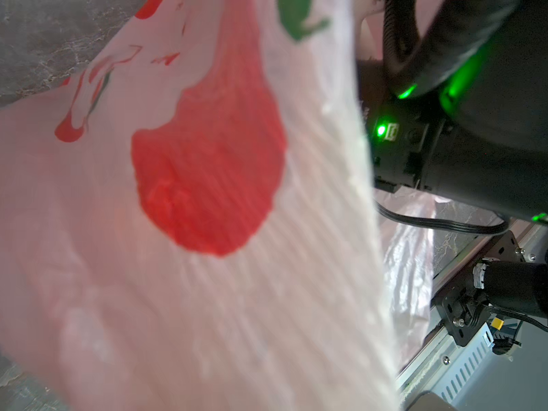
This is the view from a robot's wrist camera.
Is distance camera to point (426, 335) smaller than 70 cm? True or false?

true

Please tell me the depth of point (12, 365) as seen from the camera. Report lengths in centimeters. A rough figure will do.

16 cm

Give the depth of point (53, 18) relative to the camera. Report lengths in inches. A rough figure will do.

8 in

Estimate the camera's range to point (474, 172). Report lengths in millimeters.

99 mm

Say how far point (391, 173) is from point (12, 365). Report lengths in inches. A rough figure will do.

11 in

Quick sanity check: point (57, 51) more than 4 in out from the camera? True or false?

true

